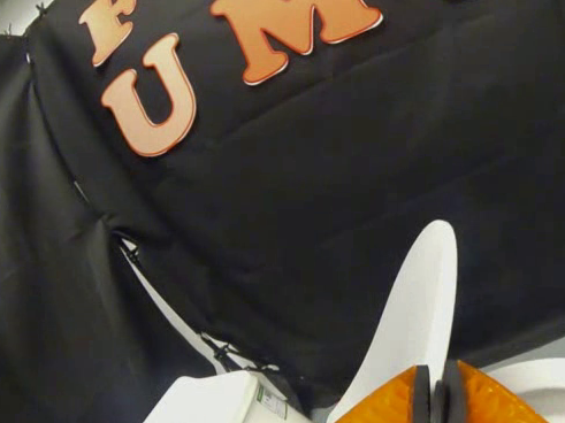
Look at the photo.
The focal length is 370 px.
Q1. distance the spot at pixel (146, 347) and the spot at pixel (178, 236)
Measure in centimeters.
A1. about 51.2 centimeters

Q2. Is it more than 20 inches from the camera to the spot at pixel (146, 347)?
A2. yes

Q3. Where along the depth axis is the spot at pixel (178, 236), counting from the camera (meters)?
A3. about 1.360 meters

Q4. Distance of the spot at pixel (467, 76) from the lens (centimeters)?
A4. about 86.3 centimeters

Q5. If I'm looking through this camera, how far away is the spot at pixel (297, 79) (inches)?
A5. about 40.1 inches

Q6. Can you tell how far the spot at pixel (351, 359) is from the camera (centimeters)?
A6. about 136.6 centimeters

